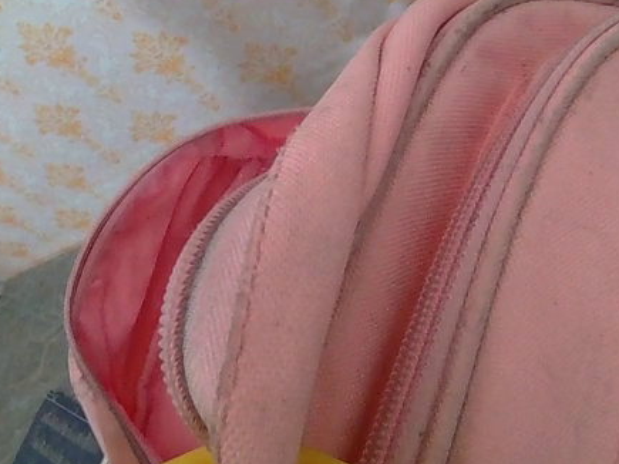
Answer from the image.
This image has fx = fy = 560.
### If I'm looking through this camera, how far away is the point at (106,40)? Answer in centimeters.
46.3 centimetres, roughly.

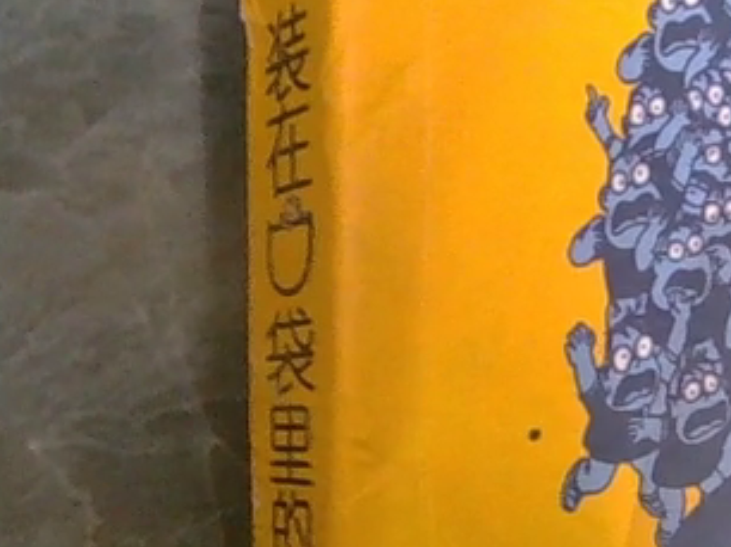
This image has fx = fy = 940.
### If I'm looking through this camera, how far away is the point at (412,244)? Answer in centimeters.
7.3 centimetres, roughly.

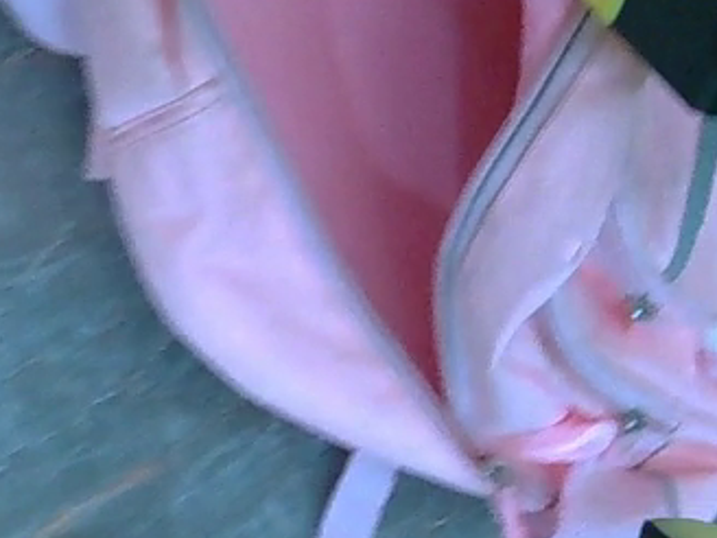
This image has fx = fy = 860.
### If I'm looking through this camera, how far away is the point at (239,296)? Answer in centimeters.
29.4 centimetres, roughly.

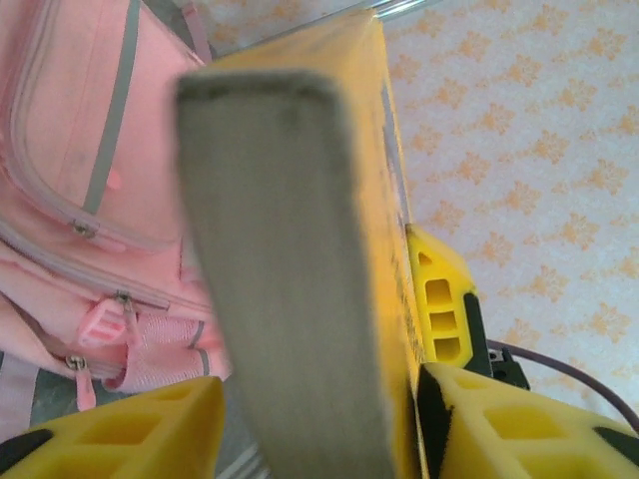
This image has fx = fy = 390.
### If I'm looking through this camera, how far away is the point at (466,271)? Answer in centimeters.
16.4 centimetres, roughly.

